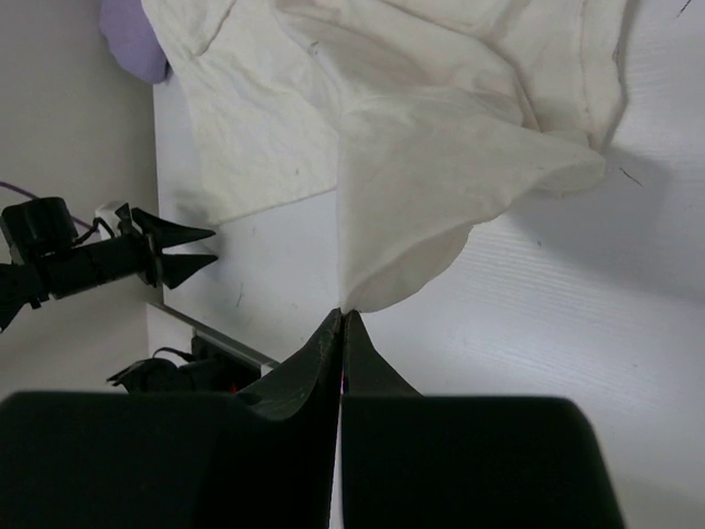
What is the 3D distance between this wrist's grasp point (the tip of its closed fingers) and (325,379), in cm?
6.0

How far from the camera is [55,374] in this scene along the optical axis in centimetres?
74.8

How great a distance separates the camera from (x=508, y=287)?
33.8 cm

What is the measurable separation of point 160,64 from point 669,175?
69.6 centimetres

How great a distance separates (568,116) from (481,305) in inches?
6.11

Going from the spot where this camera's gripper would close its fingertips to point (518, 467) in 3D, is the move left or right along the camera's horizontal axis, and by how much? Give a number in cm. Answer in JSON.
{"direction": "right", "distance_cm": 1.7}

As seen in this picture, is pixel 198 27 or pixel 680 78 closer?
pixel 680 78

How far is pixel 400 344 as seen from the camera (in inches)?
16.52

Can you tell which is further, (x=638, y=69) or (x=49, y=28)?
(x=49, y=28)

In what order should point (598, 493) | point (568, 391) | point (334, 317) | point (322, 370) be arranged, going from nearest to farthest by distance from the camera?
point (598, 493) < point (322, 370) < point (334, 317) < point (568, 391)

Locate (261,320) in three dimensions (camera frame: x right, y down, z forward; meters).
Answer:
(-0.136, 0.080, 0.585)

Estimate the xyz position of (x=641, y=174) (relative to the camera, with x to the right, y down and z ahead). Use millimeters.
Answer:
(175, -54, 268)

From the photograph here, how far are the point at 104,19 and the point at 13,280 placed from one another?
1.561 feet

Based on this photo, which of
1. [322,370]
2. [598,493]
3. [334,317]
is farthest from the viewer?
[334,317]

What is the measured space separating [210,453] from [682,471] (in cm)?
34.2

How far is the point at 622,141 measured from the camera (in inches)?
10.74

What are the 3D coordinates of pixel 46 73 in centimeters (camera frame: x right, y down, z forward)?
(-50.1, -29.8, 67.8)

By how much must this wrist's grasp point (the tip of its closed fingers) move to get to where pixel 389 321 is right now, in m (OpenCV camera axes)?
(0.032, 0.040, 0.277)

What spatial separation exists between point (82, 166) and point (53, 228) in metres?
0.268

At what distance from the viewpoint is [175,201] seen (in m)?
0.723

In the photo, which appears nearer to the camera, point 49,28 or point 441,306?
point 441,306

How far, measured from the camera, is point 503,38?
0.315 metres

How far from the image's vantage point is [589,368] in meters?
0.302

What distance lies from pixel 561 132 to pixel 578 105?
2.0cm

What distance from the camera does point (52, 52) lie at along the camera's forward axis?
0.681 m

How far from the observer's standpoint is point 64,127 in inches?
27.77

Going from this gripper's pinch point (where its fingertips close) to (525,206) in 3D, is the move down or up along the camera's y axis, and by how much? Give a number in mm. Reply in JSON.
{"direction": "up", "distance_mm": 60}
